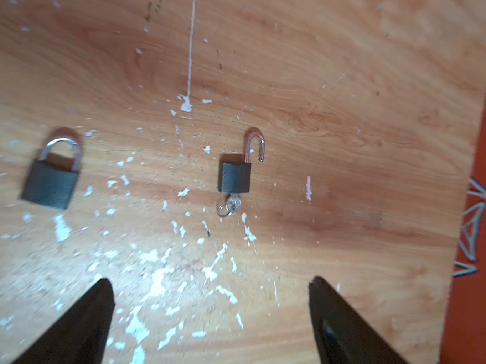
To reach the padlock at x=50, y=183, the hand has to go left.
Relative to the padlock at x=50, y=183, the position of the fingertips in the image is lower.
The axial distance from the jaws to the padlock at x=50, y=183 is 9 cm.
